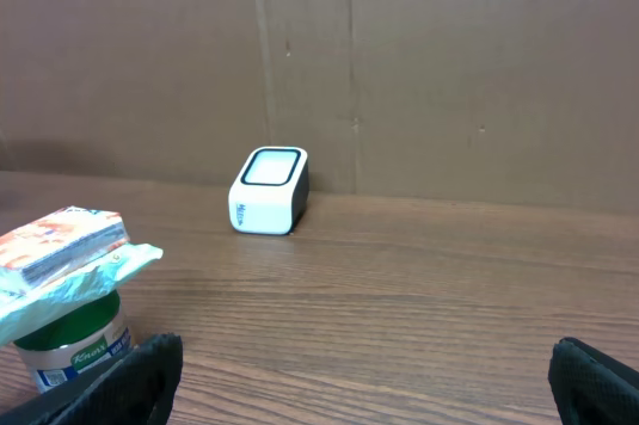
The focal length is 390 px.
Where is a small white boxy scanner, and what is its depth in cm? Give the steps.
Position in the image: (270, 186)
Edge pixels: (229, 191), (308, 191)
Span in the image = 308 - 229 = 79 px
Actual span ≈ 11.1 cm
Distance = focal length · actual span / span in the image = 390 · 11.1 / 79 = 54.8 cm
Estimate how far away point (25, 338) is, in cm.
25.6
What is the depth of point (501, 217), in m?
0.564
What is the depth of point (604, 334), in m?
0.346
